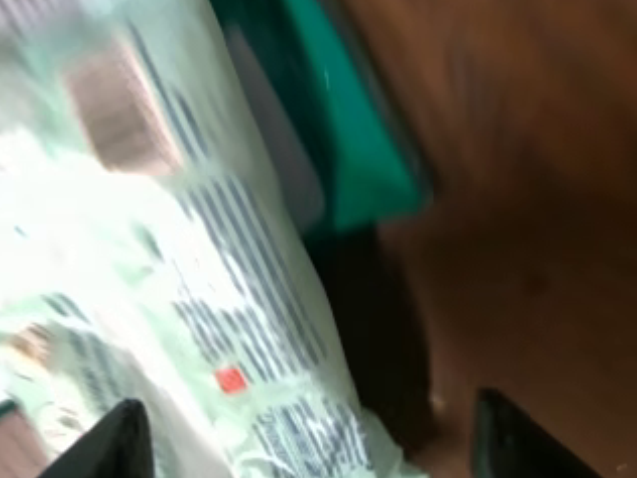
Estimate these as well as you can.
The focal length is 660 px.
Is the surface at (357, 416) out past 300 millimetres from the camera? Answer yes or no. no
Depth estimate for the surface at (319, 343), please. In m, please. 0.13 metres
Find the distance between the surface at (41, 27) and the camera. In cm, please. 14 centimetres
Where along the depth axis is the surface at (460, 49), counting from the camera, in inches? 6 inches
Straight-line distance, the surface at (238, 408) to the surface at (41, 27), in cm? 10 centimetres
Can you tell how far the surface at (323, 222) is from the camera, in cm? 14 centimetres
